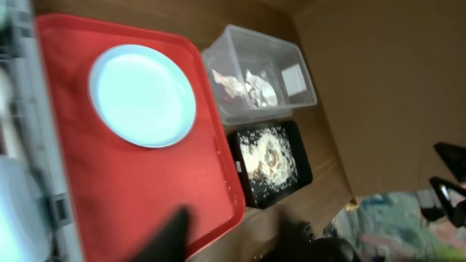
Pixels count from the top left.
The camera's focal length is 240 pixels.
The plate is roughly 0.183 m across.
